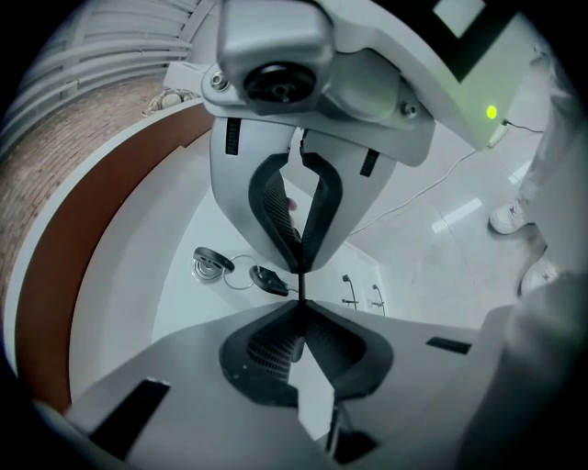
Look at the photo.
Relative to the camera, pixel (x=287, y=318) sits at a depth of 75 millimetres.
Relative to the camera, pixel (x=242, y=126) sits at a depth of 63 millimetres.
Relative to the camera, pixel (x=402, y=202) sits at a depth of 523 millimetres.
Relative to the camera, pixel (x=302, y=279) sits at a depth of 128 millimetres.
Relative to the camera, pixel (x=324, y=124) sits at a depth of 59 millimetres.
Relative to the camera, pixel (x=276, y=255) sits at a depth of 120 millimetres.
